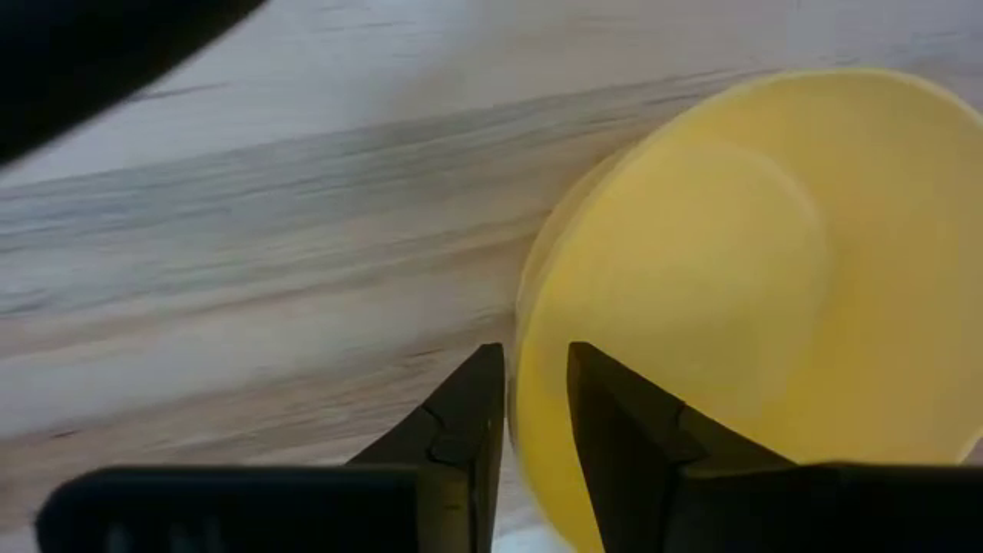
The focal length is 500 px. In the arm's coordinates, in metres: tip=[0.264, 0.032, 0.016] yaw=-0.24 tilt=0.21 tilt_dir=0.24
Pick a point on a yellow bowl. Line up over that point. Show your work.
Yellow bowl: pixel (756, 258)
Where the gripper would land: (512, 326)
Error right in the picture ≈ 0.070 m
Error up in the picture ≈ 0.016 m
Picture right, in the arm's axes = (cos(yaw), sin(yaw)) = (cos(-0.24), sin(-0.24)) = (0.971, -0.238)
Picture up, in the arm's axes = (-sin(yaw), cos(yaw)) = (0.238, 0.971)
Move = error right * picture right + error up * picture up = 0.070 * (0.971, -0.238) + 0.016 * (0.238, 0.971) = (0.072, -0.001) m
Goal = tip + move = (0.264, 0.032) + (0.072, -0.001) = (0.336, 0.031) m
Length of the move = sqrt(0.072^2 + (-0.001)^2) = 0.072 m
Lined up already (within 0.02 m)? 0.072 >= 0.02, so no
